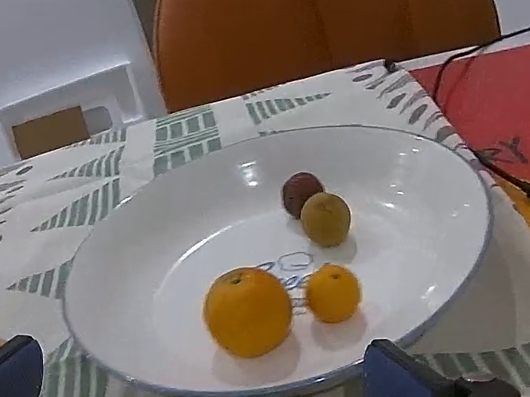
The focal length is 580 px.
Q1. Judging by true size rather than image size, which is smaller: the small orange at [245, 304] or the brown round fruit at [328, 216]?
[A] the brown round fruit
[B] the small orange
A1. A

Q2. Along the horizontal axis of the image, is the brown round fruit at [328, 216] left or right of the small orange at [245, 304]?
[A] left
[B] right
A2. B

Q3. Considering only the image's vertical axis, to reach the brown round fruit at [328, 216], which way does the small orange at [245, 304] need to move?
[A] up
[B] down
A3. A

